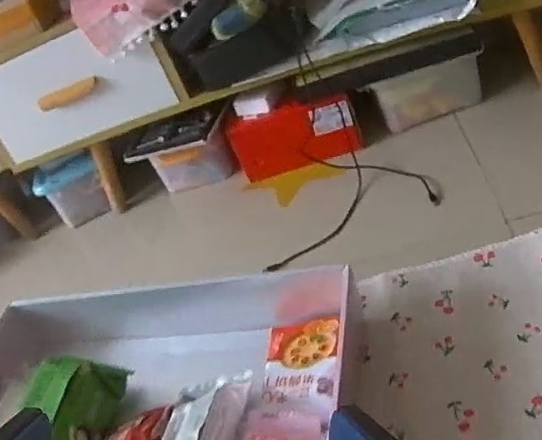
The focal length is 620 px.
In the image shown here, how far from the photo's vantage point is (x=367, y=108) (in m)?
1.169

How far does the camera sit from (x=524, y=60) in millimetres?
1196

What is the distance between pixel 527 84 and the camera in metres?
1.131

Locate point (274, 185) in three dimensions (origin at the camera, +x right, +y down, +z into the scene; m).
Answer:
(0.007, -0.064, 1.158)

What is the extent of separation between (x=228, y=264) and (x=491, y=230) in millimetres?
429

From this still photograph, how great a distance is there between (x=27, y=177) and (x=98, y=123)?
0.900 ft

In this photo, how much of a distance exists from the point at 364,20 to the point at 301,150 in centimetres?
27.2

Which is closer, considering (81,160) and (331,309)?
(331,309)

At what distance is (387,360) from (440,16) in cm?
76.9

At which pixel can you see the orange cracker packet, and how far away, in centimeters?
[298, 361], 35.1 centimeters

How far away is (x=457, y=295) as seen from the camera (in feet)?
1.204

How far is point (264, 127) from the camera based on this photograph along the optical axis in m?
1.119

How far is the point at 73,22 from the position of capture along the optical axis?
100.1cm

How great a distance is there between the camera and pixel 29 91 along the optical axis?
3.519 ft

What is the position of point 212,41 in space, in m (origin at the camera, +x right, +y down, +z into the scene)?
(-0.094, -0.303, 1.023)

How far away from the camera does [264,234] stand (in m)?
1.056

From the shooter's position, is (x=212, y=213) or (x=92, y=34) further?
(x=212, y=213)

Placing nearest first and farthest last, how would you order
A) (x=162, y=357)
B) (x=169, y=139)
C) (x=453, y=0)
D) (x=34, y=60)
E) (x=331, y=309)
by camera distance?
(x=331, y=309) → (x=162, y=357) → (x=453, y=0) → (x=34, y=60) → (x=169, y=139)
